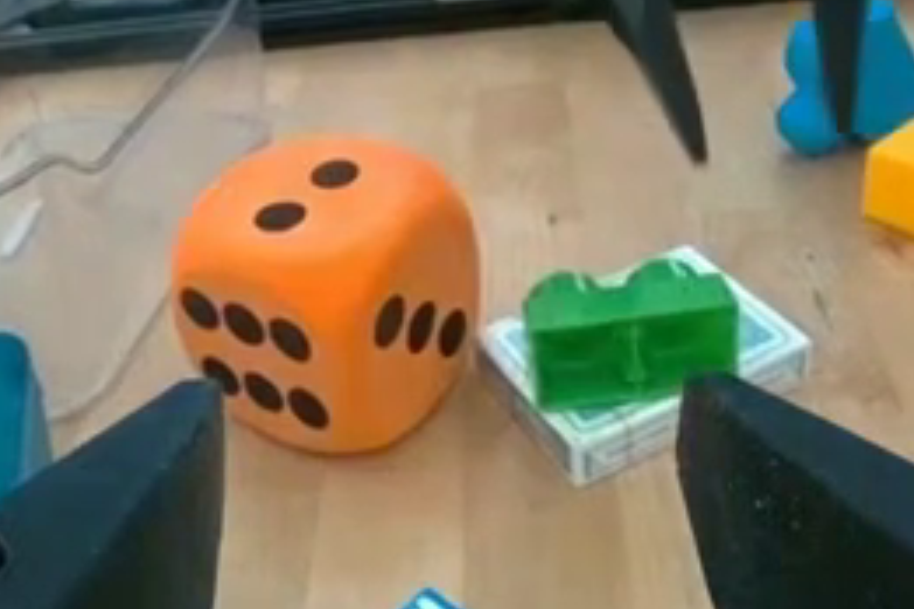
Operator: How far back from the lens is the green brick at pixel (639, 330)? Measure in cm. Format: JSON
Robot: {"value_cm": 34.8}
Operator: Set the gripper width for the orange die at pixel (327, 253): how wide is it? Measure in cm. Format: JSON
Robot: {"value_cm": 10.3}
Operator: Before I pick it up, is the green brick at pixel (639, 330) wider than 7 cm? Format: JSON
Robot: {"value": false}
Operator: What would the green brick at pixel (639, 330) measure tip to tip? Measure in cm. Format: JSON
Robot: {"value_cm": 6.3}
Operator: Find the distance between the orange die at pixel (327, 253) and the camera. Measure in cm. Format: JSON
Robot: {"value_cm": 34.5}
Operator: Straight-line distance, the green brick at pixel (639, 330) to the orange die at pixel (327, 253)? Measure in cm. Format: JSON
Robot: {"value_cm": 9.8}
